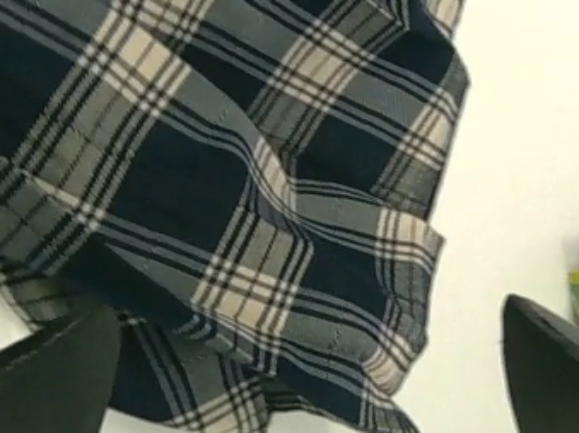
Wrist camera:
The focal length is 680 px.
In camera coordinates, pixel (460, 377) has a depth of 0.408 m.
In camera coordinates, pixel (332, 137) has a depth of 0.336 m.
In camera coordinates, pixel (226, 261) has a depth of 0.292 m.
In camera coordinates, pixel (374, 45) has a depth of 0.333 m.
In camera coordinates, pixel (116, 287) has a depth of 0.274 m.
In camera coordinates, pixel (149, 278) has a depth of 0.277 m.
